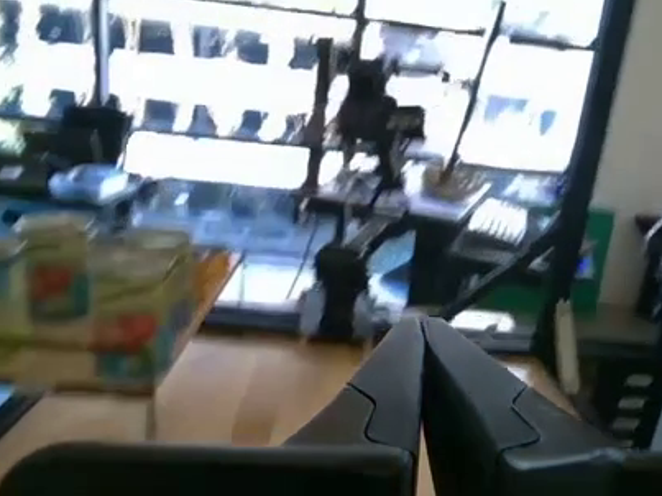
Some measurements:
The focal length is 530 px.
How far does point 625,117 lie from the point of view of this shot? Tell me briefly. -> Roughly 2814 mm from the viewpoint.
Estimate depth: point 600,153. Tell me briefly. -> Close to 807 mm.
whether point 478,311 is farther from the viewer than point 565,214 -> Yes.
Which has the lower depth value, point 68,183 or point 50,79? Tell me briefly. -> Point 68,183, I think.
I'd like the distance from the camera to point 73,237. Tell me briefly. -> Estimated at 547 mm.
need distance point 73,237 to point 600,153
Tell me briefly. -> Best guess: 742 mm.
